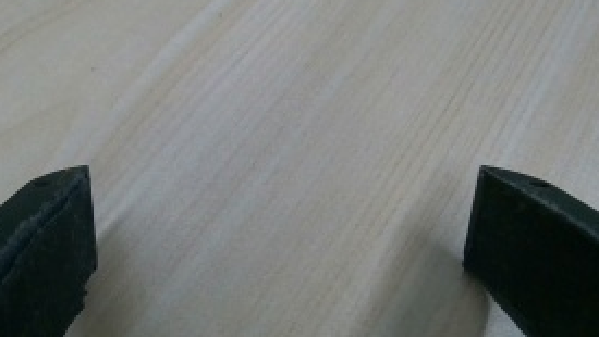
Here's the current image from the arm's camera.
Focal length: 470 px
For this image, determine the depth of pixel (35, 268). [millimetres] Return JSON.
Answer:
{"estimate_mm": 64}
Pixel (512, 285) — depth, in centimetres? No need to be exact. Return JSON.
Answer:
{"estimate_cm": 8}
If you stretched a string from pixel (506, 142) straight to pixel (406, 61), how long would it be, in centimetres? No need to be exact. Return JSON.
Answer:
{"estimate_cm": 3}
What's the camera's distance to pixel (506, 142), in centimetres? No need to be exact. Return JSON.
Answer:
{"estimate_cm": 12}
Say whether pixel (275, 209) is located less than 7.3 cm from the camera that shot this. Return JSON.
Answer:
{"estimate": false}
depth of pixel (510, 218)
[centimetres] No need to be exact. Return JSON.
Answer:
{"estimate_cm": 8}
